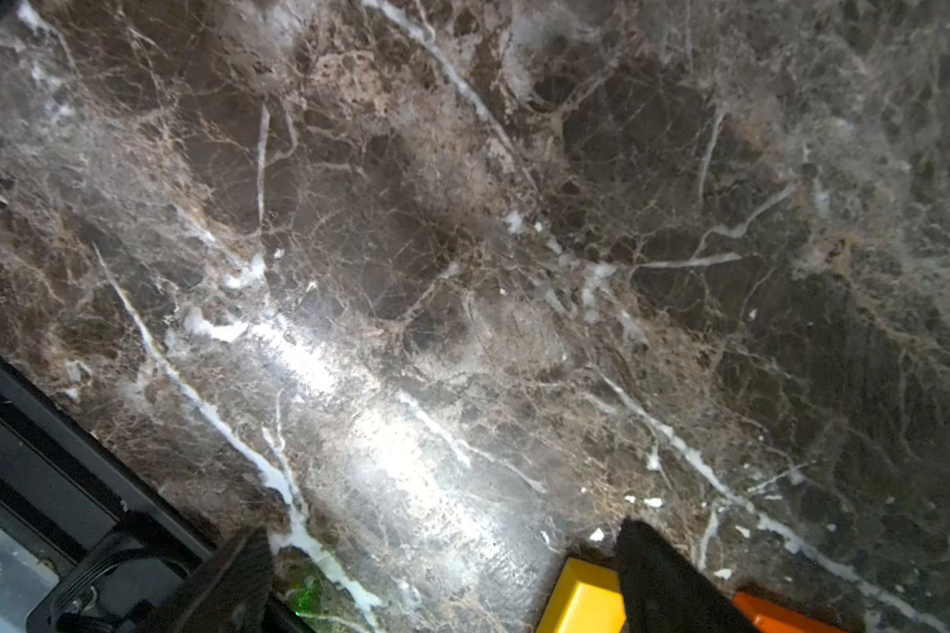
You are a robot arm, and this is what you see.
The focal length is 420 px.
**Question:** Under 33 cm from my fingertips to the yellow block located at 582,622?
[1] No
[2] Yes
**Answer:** [2] Yes

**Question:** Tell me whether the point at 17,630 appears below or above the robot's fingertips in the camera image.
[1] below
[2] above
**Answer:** [1] below

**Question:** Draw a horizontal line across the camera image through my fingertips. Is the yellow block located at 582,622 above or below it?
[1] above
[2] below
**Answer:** [2] below

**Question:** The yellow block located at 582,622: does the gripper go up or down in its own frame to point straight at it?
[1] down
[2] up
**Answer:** [1] down

